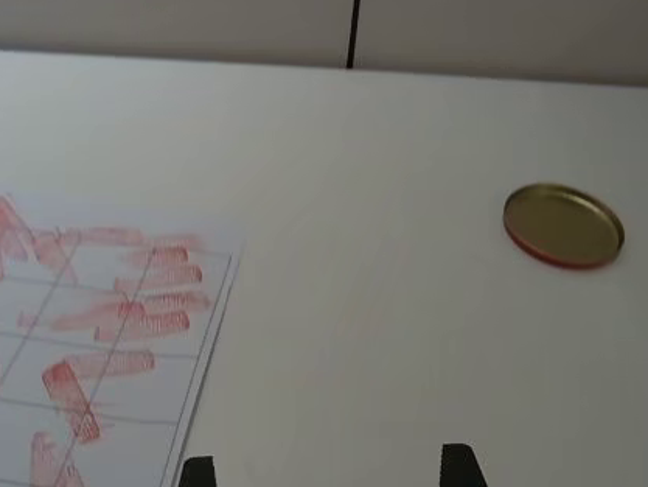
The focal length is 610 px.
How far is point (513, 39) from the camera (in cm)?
42.6
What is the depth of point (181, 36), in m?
0.422
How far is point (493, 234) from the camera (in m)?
0.329
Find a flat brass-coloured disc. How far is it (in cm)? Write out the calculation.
Position in the image: (564, 226)
Endpoints: (503, 207), (621, 246)
Apparent size = √((621 − 503)² + (246 − 207)²) = 124 px
Real size ≈ 6.5 cm
Distance = focal length × real size / apparent size = 610 × 6.5 / 124 = 32.0 cm
